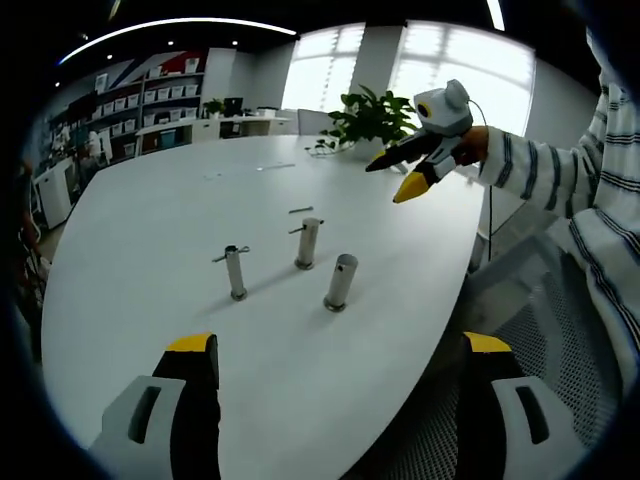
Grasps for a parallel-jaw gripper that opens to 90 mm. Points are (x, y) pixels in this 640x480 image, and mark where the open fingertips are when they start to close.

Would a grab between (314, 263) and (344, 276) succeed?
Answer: No

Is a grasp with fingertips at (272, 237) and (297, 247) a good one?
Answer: No

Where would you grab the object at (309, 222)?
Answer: [[291, 254], [323, 233]]

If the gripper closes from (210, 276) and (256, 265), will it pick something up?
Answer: Yes

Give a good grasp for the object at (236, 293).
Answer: [[198, 271], [272, 274]]

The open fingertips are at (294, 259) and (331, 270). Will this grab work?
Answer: No

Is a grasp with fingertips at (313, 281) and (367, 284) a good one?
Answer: Yes

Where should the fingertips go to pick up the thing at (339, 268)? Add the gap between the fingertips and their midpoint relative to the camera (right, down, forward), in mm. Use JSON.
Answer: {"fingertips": [[321, 277], [360, 289]], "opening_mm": 42, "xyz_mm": [7, 39, 214]}

